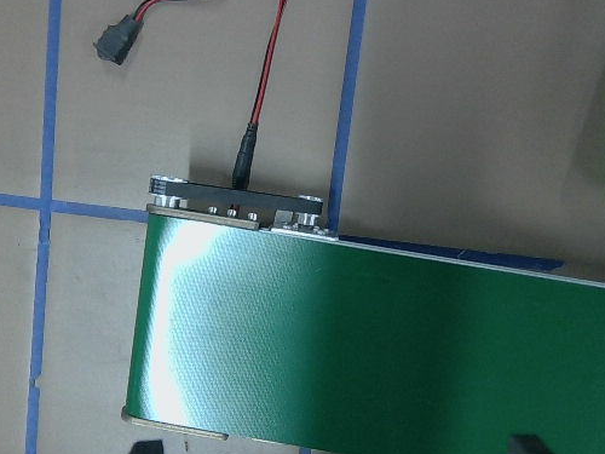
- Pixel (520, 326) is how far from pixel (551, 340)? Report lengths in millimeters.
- The direct distance between pixel (551, 340) and pixel (520, 326) works out to 23 millimeters.
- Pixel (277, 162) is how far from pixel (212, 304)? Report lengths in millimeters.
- The direct distance between pixel (212, 304) and pixel (277, 162) works out to 130 millimeters.
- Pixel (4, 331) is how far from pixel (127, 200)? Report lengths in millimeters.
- The direct distance between pixel (127, 200) and pixel (4, 331) works out to 160 millimeters.
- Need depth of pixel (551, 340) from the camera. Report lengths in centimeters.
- Measured from the camera, pixel (551, 340) is 37.9 centimeters away.
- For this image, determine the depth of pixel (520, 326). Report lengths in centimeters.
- Pixel (520, 326) appears at a camera distance of 37.9 centimeters.
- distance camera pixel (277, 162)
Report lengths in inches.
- Pixel (277, 162) has a depth from the camera of 17.7 inches.
